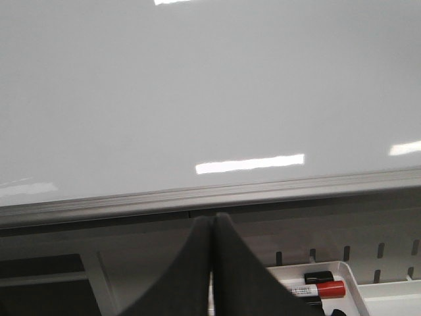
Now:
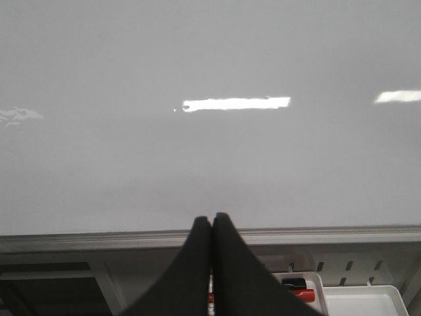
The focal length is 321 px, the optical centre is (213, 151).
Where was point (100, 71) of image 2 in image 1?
[95, 30]
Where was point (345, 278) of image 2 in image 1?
[379, 271]
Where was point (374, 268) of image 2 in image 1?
[411, 253]
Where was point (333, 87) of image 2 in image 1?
[327, 25]
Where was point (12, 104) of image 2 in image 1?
[8, 69]
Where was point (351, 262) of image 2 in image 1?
[382, 244]
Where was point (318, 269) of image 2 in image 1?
[344, 258]
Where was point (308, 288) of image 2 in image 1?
[336, 280]
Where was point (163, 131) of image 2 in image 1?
[157, 83]
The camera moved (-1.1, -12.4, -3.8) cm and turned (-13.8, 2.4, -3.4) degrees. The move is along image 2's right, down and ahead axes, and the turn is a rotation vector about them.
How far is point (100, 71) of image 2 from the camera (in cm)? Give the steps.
Same point in image 1: (95, 30)
Lens distortion: small
Without the rotation = (95, 30) rotated by (13.8, -2.4, 3.4) degrees = (73, -81)
Disparity in y = -81 − 71 = -152 px
Pixels from centre = -81 − 151 = -232 px
Depth = (focal length × move down − pixels from centre × move ahead) / disparity = (321 × (-12.4) − (-232) × (-3.8)) / (-152) = (-3980.4 − 881.6) / (-152) = -4862 / (-152) = 32.0 cm
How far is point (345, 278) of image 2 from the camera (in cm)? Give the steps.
Same point in image 1: (379, 271)
Lens distortion: small
Without the rotation = (379, 271) rotated by (13.8, -2.4, 3.4) degrees = (349, 196)
Disparity in y = 196 − 278 = -82 px
Pixels from centre = 196 − 151 = 45 px
Depth = (focal length × move down − pixels from centre × move ahead) / disparity = (321 × (-12.4) − 45 × (-3.8)) / (-82) = (-3980.4 − (-171)) / (-82) = -3809.4 / (-82) = 46.5 cm
